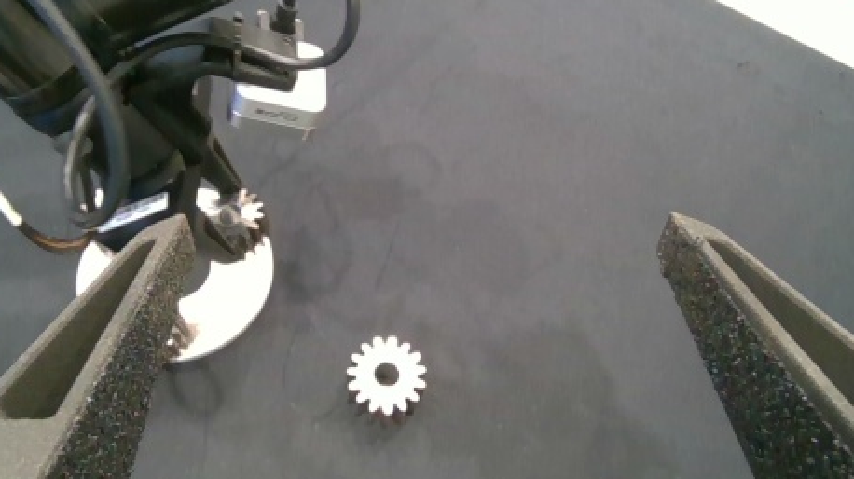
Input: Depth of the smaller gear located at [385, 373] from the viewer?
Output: 40.2 centimeters
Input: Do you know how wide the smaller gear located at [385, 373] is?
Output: 5.0 centimeters
